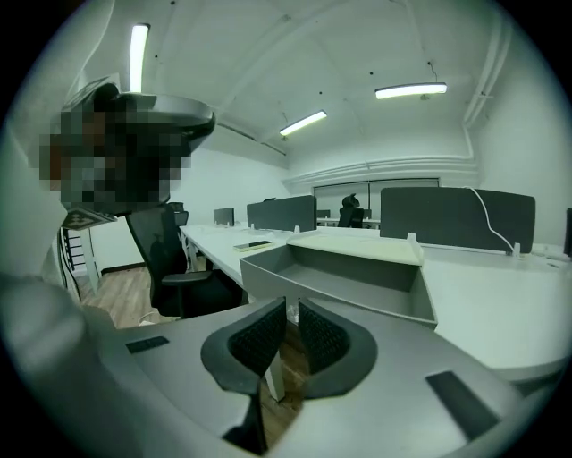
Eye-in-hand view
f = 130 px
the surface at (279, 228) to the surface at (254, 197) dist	2.94 m.
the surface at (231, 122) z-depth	2.94 m.
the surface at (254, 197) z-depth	3.69 m.
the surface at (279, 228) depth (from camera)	1.05 m.
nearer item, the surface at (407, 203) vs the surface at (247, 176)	The surface at (407, 203).
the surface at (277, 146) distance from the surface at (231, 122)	1.71 m.
